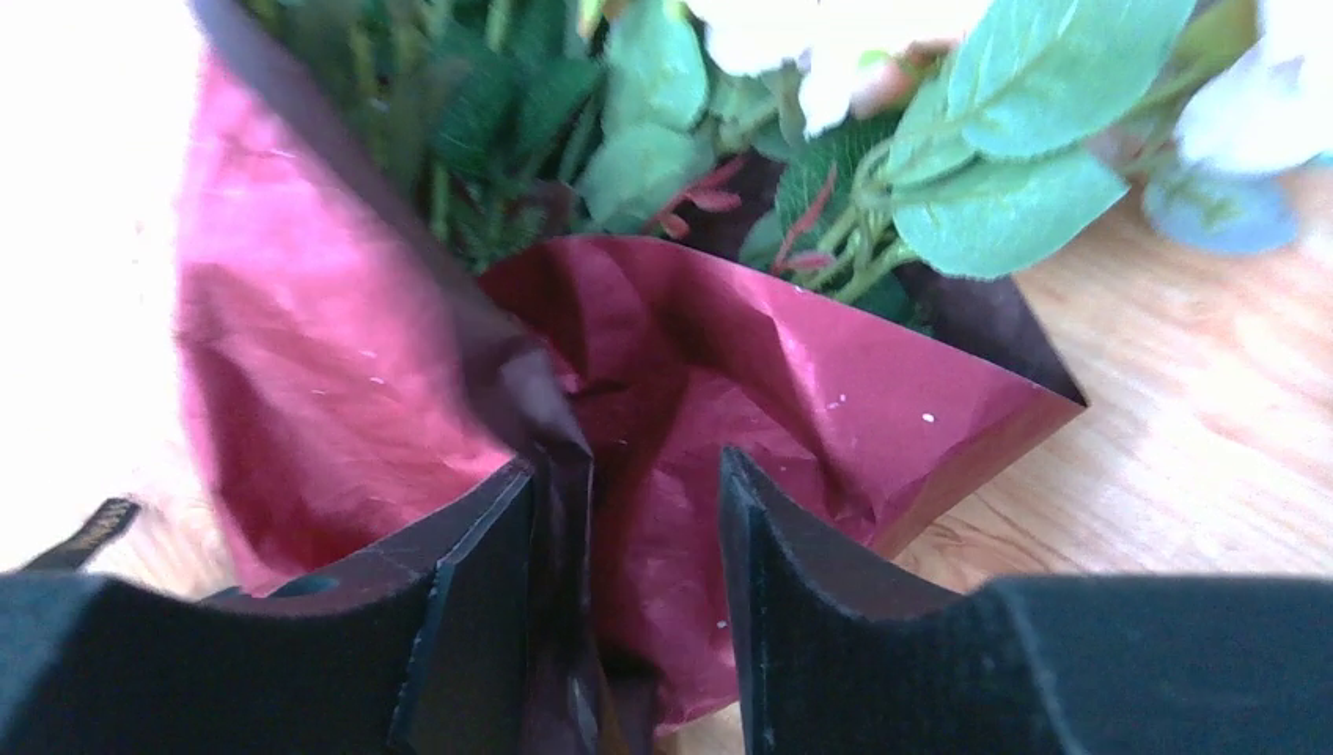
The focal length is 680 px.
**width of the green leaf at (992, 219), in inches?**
Roughly 0.9in.

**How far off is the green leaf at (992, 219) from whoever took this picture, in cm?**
About 13.5cm.

